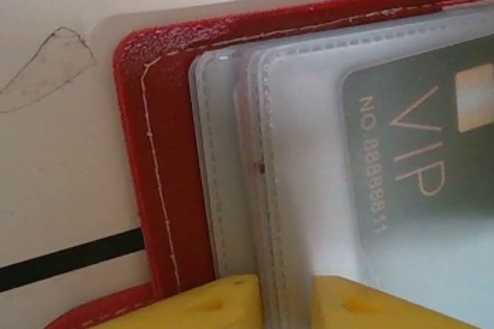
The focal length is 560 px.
Looking through the wrist camera, do I go up or down to face the dark grey card marked VIP at (446, 165) head-on? Answer in a sentence. Judging by the wrist camera, the tool tip reaches alignment with the dark grey card marked VIP at (446, 165) by moving up.
Am I to the right of the dark grey card marked VIP at (446, 165), meaning I should slide left? (yes/no) no
Say the depth of the dark grey card marked VIP at (446, 165). (in centimeters) Answer in a sentence. The image puts the dark grey card marked VIP at (446, 165) at a depth of 10.0 cm.
